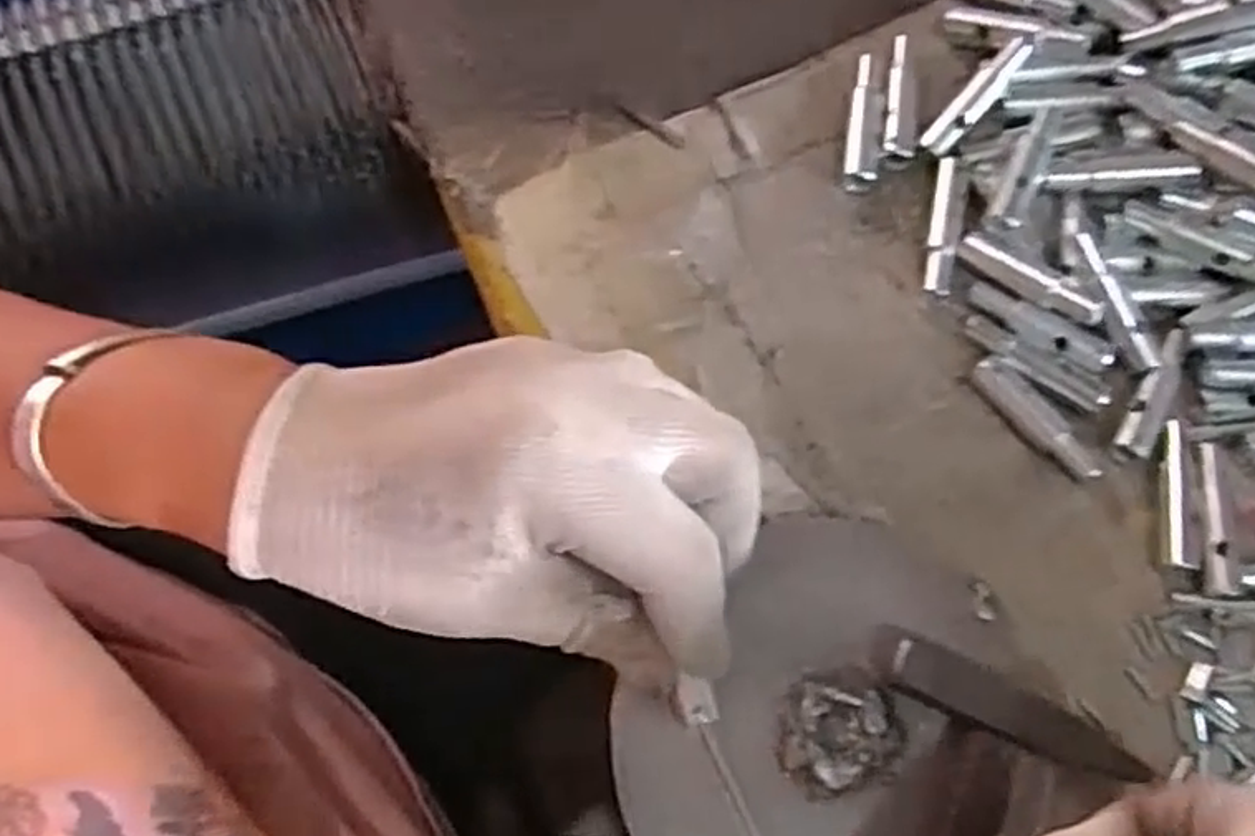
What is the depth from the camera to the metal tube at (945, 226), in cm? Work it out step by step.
Edge pixels: (956, 157), (934, 296)
True span across the view ≈ 4.8 cm
Span in the image = sqrt((956 - 934)^2 + (296 - 157)^2) = 141 px
Focal length ≈ 1010 px
Depth = focal length * true span / span in the image = 1010 * 4.8 / 141 = 34.4 cm
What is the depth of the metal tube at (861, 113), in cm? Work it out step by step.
Edge pixels: (871, 53), (857, 189)
True span across the view ≈ 4.7 cm
Span in the image = sqrt((871 - 857)^2 + (189 - 53)^2) = 137 px
Depth = focal length * true span / span in the image = 1010 * 4.7 / 137 = 34.6 cm
